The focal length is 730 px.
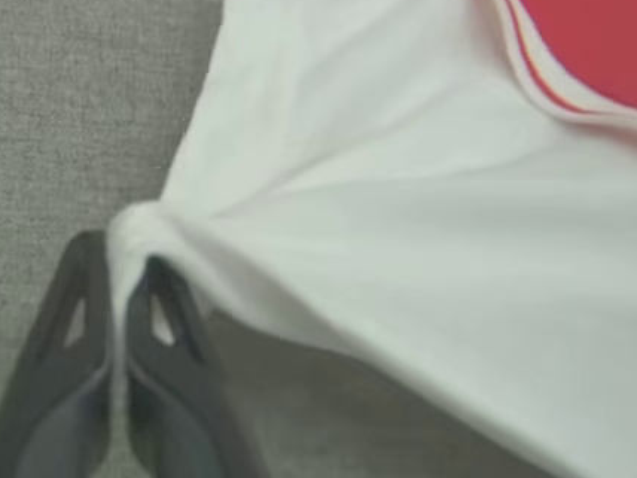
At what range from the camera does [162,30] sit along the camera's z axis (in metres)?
0.165

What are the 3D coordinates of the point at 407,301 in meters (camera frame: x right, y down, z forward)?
(0.015, 0.011, 0.143)

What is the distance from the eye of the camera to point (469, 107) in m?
0.175

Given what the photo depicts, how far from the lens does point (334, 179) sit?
150 millimetres

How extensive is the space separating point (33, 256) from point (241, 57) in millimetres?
64

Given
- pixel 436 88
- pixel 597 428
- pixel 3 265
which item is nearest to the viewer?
pixel 3 265

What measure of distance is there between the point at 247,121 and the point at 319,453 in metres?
0.065

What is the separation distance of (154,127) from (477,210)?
66 mm

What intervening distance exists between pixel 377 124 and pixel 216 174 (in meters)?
0.041

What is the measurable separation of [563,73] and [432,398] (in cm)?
9.1

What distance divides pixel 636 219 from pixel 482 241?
3.4 cm

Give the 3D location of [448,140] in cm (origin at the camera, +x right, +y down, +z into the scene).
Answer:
(2.6, -2.1, 16.8)

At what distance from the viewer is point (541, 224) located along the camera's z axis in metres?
0.162

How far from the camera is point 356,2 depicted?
0.598 feet

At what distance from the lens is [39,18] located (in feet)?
0.504

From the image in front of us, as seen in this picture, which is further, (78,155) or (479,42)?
(479,42)

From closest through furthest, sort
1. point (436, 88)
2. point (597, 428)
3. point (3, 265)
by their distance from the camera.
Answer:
point (3, 265)
point (597, 428)
point (436, 88)

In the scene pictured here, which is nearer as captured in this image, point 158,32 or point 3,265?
point 3,265

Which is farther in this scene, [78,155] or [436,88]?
[436,88]

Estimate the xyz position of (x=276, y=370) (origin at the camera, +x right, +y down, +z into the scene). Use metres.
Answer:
(-0.008, 0.024, 0.141)

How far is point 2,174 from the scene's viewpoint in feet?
0.439

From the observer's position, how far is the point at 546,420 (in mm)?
148

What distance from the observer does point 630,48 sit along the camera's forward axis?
217 mm
